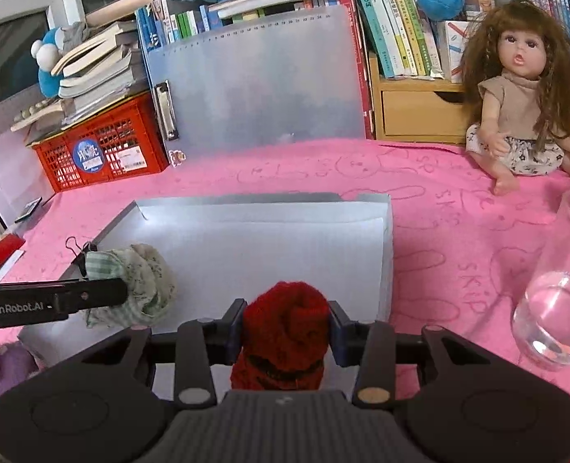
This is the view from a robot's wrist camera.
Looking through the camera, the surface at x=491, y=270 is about 20.8cm away.
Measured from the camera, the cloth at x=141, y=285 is 19.9cm away.
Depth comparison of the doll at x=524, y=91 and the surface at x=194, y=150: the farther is the surface at x=194, y=150.
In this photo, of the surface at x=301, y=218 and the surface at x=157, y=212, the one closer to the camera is the surface at x=301, y=218.
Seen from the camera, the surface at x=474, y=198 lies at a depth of 28.1cm.
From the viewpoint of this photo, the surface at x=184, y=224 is 33.6cm away.
